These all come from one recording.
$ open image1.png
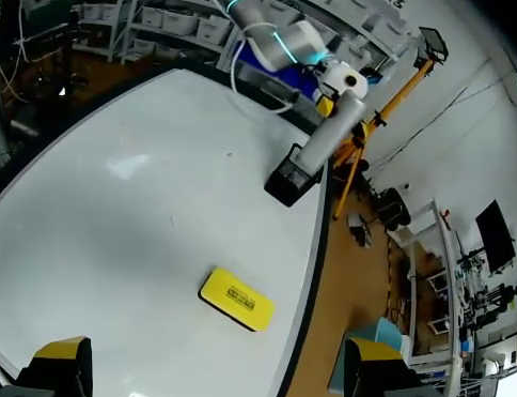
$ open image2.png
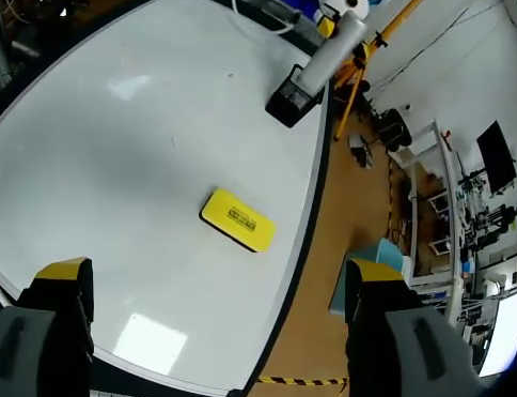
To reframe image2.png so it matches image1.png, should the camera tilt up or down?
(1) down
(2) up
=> 2
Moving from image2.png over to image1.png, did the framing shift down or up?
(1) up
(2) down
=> 1
